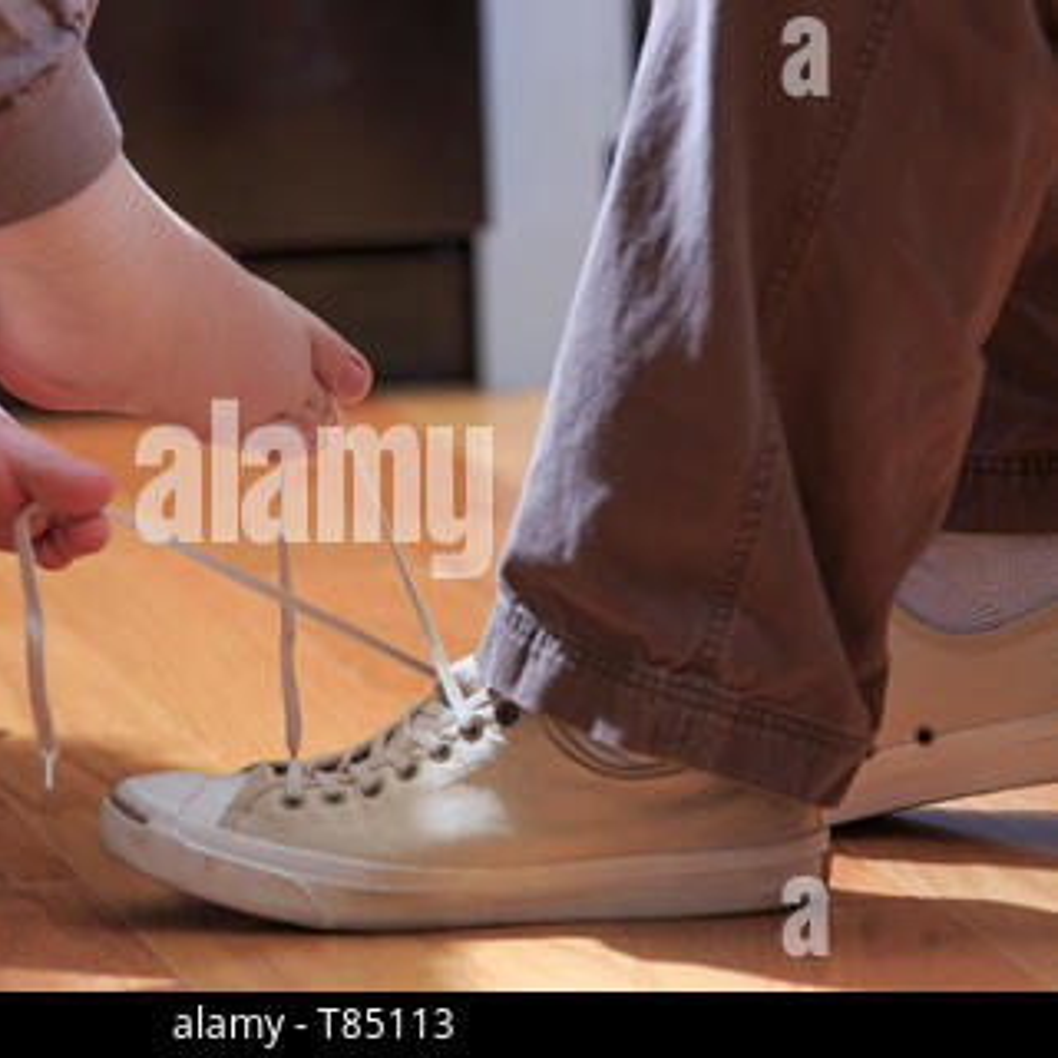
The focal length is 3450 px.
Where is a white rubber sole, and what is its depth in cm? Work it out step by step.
Pixel: (451, 891)
Opposite edges: (107, 844), (821, 877)
Apparent span = √((821 − 107)² + (877 − 844)²) = 715 px
Physical span ≈ 28.7 cm
Depth = focal length × physical span / apparent span = 3450 × 28.7 / 715 = 138.5 cm
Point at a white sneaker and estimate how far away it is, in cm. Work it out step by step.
Pixel: (464, 828)
Opposite edges: (100, 828), (821, 834)
Apparent span = √((821 − 100)² + (834 − 828)²) = 721 px
Physical span ≈ 29.0 cm
Depth = focal length × physical span / apparent span = 3450 × 29.0 / 721 = 138.8 cm
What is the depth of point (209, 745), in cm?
168.5
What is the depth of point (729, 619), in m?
1.33
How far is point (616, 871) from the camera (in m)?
1.39
